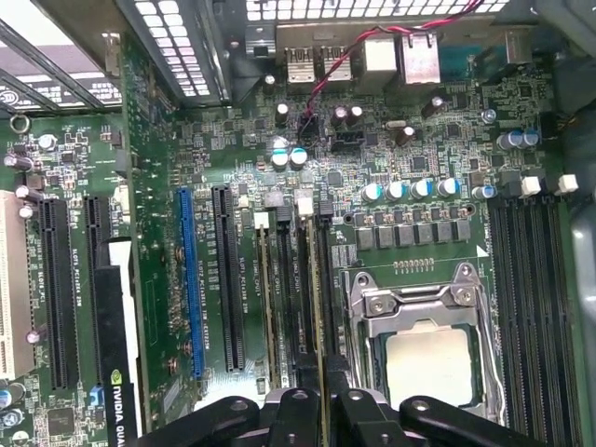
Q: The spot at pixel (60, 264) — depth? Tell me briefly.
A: About 177 mm from the camera.
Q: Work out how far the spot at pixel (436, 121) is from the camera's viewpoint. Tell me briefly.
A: Maybe 197 mm.
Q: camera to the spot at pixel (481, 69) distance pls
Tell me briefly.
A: Looks like 196 mm.
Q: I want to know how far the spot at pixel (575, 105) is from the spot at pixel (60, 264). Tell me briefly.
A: approx 272 mm
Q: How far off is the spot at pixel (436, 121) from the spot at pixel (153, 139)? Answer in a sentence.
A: It's about 144 mm.
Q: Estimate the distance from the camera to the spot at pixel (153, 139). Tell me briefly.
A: Roughly 138 mm from the viewpoint.
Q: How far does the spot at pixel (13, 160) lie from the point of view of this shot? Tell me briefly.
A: 170 mm or so.
